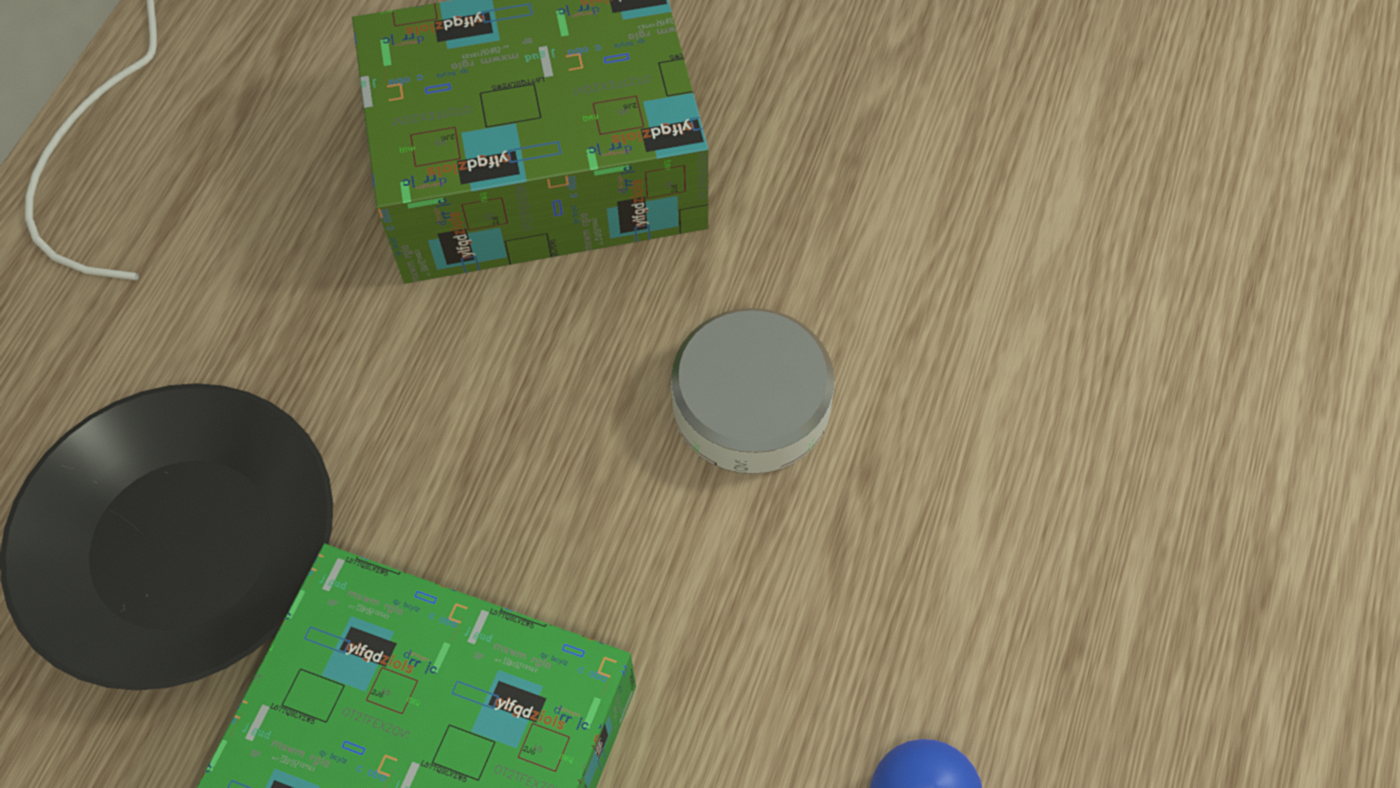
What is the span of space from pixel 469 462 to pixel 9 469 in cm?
24.4

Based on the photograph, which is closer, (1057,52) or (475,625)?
(475,625)

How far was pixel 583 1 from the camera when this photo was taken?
0.80 metres

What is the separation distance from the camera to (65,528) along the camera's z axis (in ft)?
2.37

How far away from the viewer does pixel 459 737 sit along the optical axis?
24.61 inches

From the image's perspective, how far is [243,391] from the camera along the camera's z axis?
0.74m

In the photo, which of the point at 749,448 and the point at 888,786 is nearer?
the point at 888,786

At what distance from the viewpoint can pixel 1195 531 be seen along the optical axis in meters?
0.73

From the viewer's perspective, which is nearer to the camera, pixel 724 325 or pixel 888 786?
pixel 888 786

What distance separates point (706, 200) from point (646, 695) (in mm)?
276

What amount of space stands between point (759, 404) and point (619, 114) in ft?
0.58

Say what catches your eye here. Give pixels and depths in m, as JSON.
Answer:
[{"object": "can", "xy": [752, 390], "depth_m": 0.728}]

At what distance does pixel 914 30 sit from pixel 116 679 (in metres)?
0.59

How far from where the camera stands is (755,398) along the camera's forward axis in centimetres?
72.6

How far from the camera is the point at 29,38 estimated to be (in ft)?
6.64

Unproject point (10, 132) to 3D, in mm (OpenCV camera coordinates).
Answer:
(-949, -360, 1946)

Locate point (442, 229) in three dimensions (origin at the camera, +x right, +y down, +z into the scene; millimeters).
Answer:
(-139, -89, 762)

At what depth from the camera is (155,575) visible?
2.351ft
